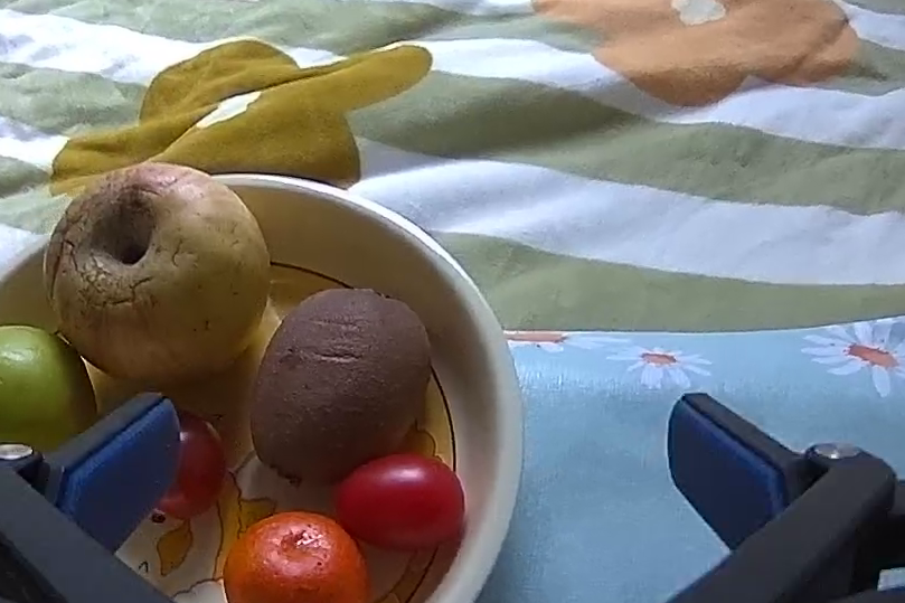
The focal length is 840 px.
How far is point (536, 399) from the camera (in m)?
0.267
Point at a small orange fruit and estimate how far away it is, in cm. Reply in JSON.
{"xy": [298, 572], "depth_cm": 19.6}
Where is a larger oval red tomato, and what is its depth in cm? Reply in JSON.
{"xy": [404, 500], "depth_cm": 21.2}
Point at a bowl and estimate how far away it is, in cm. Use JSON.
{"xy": [329, 238], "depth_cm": 28.9}
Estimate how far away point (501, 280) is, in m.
0.526
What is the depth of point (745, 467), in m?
0.105
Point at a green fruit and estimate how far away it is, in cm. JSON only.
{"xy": [12, 385], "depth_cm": 22.3}
